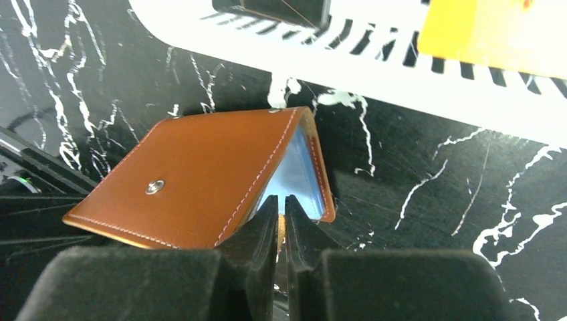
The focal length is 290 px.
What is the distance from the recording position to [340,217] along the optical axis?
0.185m

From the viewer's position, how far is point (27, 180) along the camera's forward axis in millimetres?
340

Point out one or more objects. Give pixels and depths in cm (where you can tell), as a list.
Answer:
- white slotted basket (374,73): 9.1 cm
- yellow-orange card (495,34): 9.0 cm
- dark card (281,8)

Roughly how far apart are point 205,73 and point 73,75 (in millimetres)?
128

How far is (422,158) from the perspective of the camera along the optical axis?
0.143 metres

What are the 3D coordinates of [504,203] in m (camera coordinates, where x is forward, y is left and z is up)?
(0.138, -0.106, -0.019)

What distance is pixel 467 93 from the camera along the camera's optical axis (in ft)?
0.273

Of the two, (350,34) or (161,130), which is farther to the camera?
(161,130)

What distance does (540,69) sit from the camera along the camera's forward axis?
8.8 cm

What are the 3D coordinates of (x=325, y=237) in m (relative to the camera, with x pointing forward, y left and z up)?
(0.091, -0.013, -0.023)

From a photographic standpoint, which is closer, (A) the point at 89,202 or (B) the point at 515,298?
(B) the point at 515,298

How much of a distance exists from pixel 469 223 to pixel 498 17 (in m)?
0.103

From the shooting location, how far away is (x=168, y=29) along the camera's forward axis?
0.382ft

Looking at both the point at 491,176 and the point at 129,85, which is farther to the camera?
the point at 129,85

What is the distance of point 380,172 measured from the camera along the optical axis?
15.7 centimetres

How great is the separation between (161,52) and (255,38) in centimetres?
9.9

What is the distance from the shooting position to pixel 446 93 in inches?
3.37

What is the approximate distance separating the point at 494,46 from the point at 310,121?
0.081m
